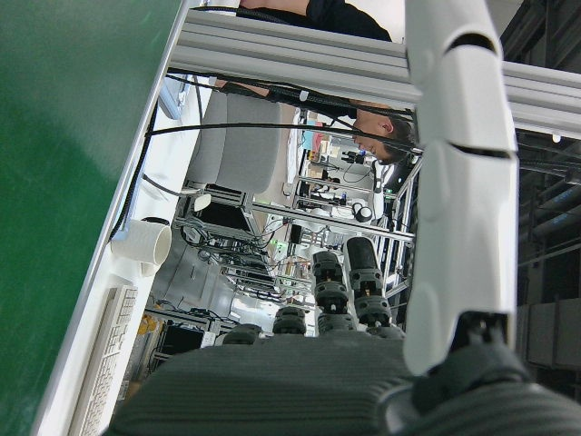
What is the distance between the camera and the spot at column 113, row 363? 939 millimeters
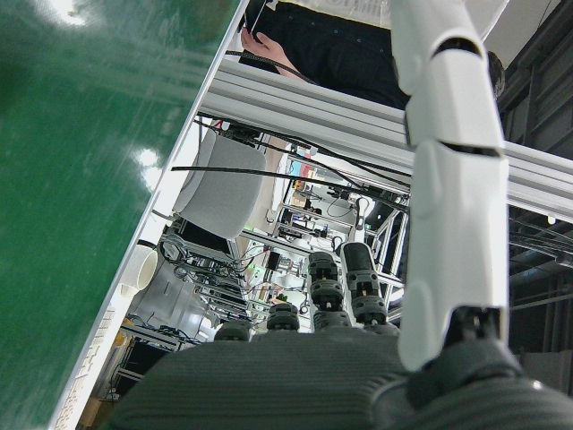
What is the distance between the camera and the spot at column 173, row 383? 80 millimeters
